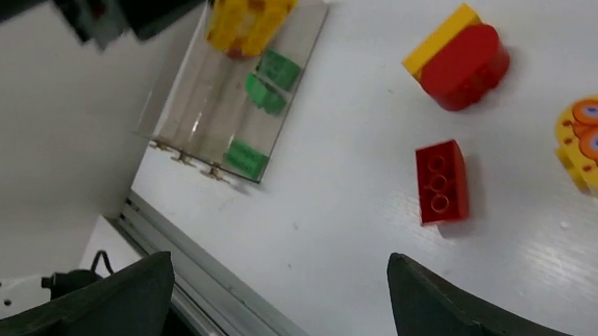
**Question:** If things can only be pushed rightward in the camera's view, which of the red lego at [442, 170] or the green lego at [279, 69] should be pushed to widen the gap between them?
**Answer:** The red lego

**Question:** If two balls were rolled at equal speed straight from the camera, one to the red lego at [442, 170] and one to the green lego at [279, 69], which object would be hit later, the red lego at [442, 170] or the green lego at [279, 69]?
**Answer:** The green lego

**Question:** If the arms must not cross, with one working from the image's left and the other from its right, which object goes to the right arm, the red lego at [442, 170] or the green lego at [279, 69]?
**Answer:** The red lego

